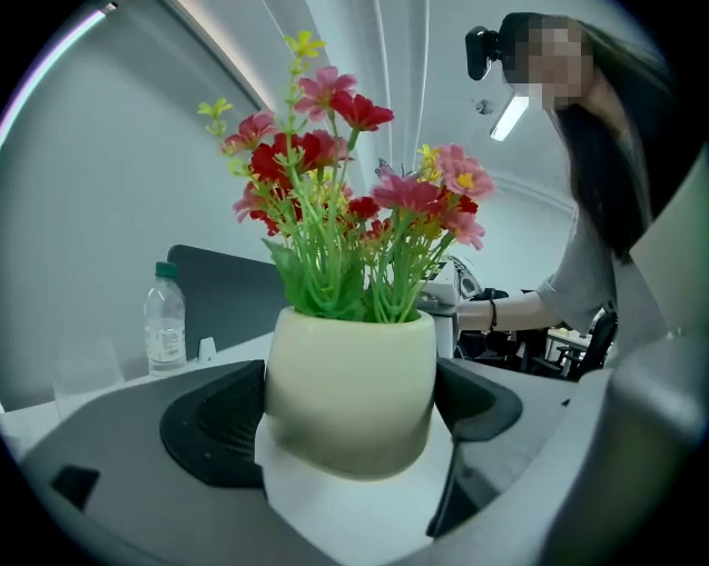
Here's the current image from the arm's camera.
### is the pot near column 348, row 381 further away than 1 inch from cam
Yes.

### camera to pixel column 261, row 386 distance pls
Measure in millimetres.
80 millimetres.

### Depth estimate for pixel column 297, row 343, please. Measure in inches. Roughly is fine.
Somewhere near 3 inches.

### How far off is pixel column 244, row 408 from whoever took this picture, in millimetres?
The depth is 63 millimetres.

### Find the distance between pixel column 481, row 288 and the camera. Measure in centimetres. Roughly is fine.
Its depth is about 111 centimetres.

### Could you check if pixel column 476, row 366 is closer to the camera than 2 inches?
No.

